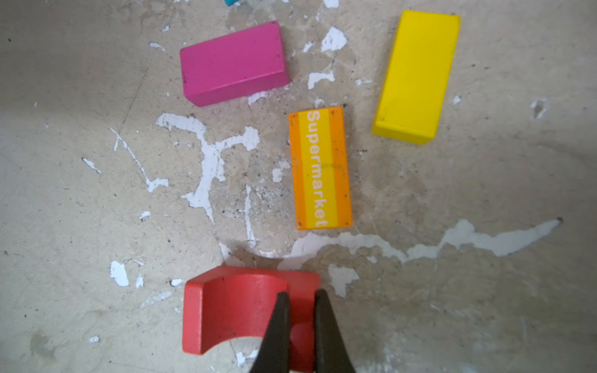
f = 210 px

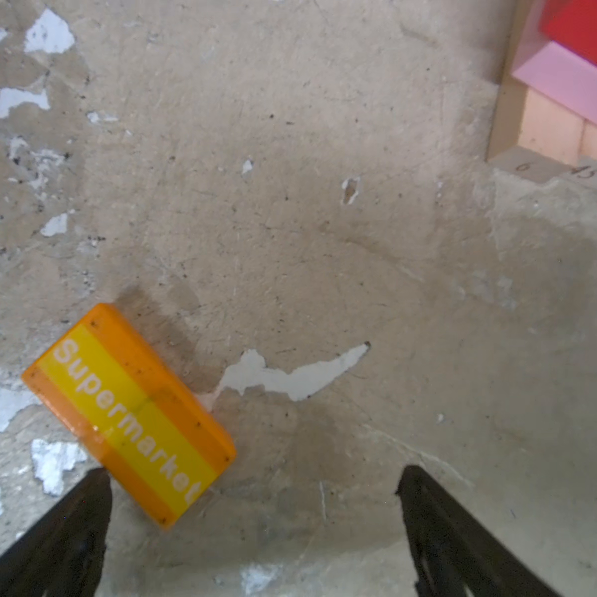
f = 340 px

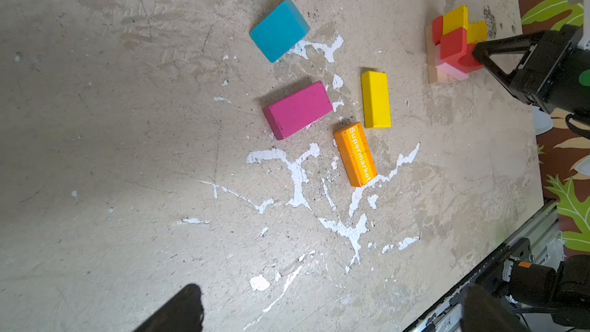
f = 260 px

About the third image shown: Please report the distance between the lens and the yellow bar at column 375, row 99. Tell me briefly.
Depth: 0.289m.
